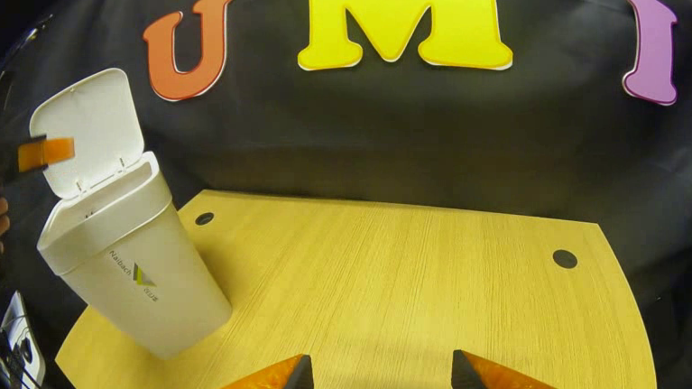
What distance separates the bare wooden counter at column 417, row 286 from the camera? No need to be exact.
42 centimetres
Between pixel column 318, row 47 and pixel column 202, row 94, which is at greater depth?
pixel column 202, row 94
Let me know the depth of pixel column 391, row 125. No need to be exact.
50 centimetres
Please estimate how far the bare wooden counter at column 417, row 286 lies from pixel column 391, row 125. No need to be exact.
32 centimetres
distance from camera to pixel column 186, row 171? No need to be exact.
74 centimetres
